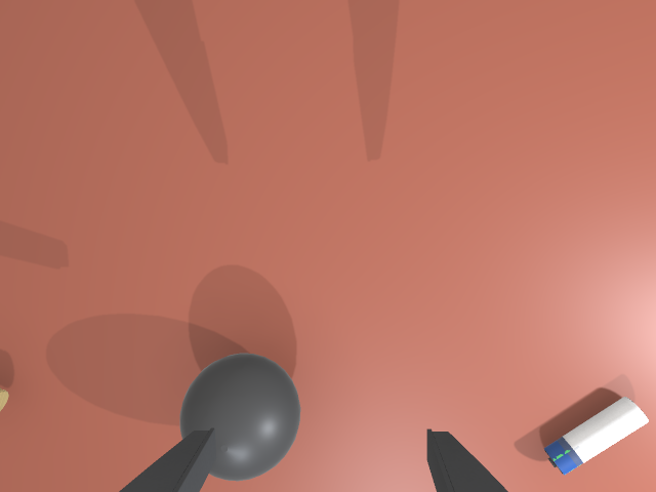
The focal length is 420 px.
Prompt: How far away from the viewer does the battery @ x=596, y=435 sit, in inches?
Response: 8.3 in.

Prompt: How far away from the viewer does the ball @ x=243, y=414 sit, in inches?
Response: 7.0 in.

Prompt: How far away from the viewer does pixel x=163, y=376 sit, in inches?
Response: 9.2 in.

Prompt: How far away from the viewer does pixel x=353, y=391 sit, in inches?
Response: 9.0 in.

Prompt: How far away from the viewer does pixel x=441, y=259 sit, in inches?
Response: 8.6 in.

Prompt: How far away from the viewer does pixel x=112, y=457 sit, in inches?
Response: 9.5 in.

